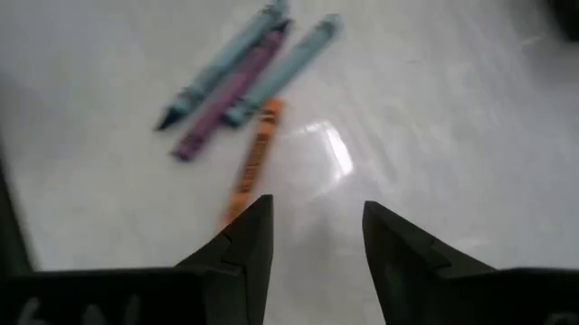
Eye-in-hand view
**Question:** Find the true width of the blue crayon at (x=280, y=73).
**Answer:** 1.1 cm

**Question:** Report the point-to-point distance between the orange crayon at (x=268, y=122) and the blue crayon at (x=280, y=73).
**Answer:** 2.5 cm

